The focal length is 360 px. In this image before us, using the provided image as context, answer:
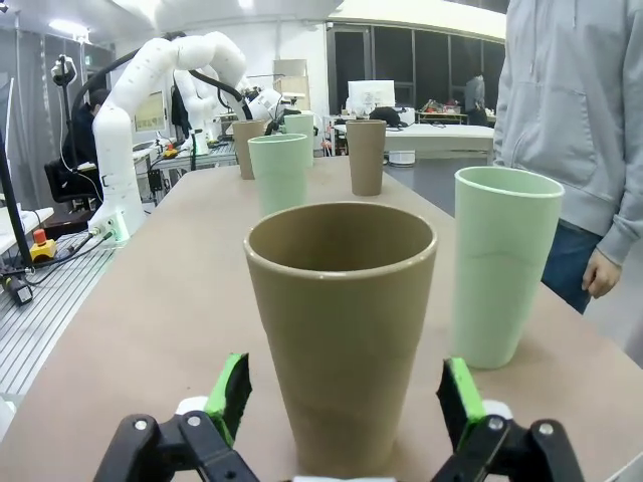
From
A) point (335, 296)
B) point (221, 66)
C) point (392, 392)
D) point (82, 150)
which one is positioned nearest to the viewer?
point (335, 296)

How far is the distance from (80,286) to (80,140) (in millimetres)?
2349

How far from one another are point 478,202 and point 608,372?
22.1 centimetres

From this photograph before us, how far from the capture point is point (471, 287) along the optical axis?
26.4cm

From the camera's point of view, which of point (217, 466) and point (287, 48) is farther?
point (287, 48)

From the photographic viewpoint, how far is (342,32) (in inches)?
209.61

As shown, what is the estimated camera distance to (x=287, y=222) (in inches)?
7.61

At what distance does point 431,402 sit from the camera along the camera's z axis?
260 mm

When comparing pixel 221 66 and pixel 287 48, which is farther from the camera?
pixel 287 48

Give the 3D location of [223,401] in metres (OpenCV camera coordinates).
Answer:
(-0.031, 0.045, 0.103)

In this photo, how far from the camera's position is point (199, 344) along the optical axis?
33.6 centimetres

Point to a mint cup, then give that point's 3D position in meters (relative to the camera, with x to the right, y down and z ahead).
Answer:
(502, 266), at (0.131, 0.008, 0.237)

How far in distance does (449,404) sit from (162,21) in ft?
20.559

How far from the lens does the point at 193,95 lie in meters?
2.342

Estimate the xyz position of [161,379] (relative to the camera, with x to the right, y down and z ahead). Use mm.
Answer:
(-145, 112, 291)

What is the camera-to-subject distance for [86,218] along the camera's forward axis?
6.816 ft

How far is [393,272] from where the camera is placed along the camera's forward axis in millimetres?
129

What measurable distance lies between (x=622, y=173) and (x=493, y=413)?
0.713 meters
